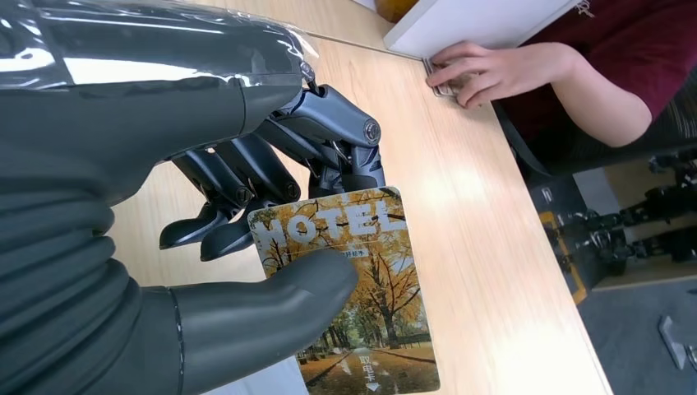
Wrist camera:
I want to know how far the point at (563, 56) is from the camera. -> 0.391 meters
